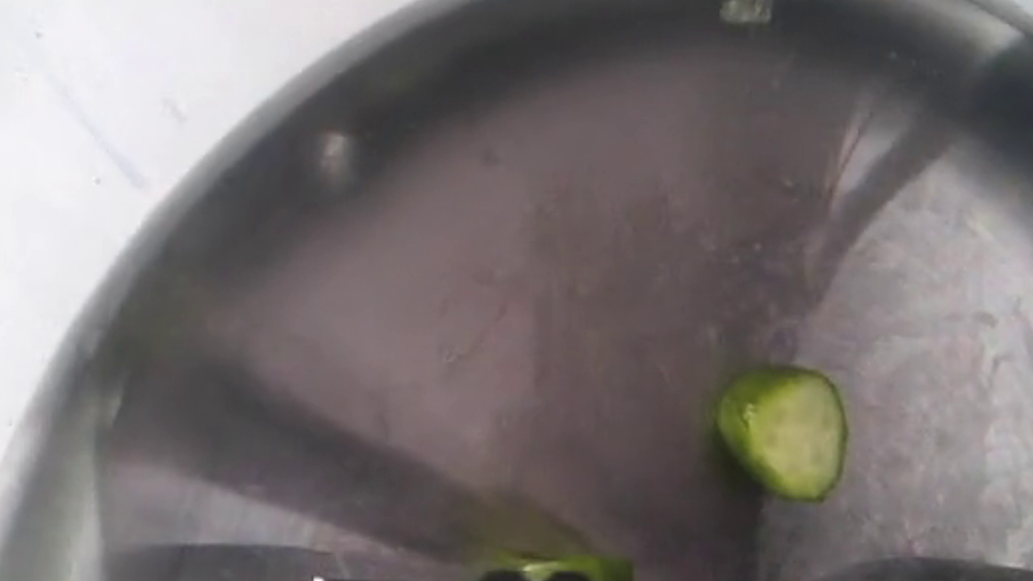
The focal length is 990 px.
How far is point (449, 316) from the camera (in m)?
0.163
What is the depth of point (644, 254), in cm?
17.4
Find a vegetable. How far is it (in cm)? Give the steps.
Pixel: (782, 425)
Endpoints: (781, 366), (781, 495)
Size in the image = 495 − 366 = 129 px
Actual size ≈ 2.3 cm
Depth = focal length × actual size ÷ size in the image = 990 × 2.3 ÷ 129 = 17.7 cm
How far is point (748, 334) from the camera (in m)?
0.181
